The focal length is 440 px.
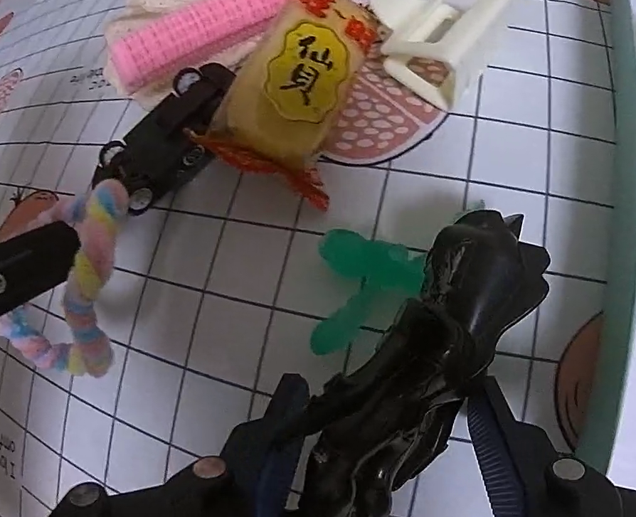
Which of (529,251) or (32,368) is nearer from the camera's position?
(529,251)

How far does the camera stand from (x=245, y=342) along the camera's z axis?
0.491 feet

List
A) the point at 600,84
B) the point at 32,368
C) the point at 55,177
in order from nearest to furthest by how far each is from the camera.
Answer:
the point at 600,84 → the point at 32,368 → the point at 55,177

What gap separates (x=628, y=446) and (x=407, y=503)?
0.07 m

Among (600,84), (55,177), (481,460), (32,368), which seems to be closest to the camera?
(481,460)

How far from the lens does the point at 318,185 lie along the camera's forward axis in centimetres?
15.2

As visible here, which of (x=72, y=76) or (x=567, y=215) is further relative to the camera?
(x=72, y=76)

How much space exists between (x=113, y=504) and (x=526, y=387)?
0.12 meters

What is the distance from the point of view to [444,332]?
0.312 ft

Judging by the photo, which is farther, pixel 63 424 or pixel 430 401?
pixel 63 424

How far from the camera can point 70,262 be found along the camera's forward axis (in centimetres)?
11.2

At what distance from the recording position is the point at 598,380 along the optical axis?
106mm

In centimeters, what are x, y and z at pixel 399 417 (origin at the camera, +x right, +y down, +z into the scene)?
(1.8, 3.6, 9.3)

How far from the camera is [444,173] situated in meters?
0.15

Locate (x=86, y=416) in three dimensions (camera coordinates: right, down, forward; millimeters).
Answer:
(-100, 64, 158)

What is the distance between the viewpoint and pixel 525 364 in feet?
0.40

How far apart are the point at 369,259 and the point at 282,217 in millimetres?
38

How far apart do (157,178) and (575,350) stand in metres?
0.16

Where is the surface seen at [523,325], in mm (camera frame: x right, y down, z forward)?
(65, 21, 127)

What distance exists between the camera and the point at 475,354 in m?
0.10

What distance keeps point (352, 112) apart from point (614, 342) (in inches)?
5.06

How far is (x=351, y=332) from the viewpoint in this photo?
0.14 meters

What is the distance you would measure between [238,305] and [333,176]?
0.193 ft
